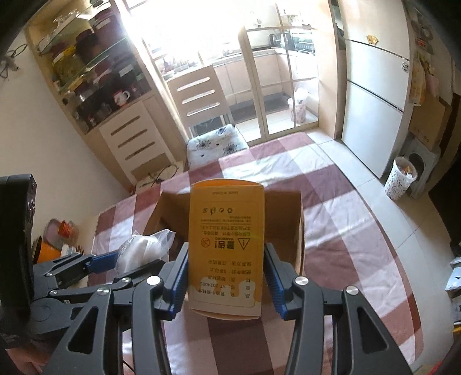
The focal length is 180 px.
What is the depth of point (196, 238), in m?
0.102
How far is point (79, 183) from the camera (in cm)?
85.2
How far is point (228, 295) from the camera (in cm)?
9.1
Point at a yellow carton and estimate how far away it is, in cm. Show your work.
Pixel: (226, 248)
Edge pixels: (188, 248), (263, 249)
Apparent span = sqrt((263 - 188)**2 + (249 - 248)**2) = 75 px
Physical span ~ 4.3 cm
Depth = focal length * physical span / apparent span = 180 * 4.3 / 75 = 10.3 cm
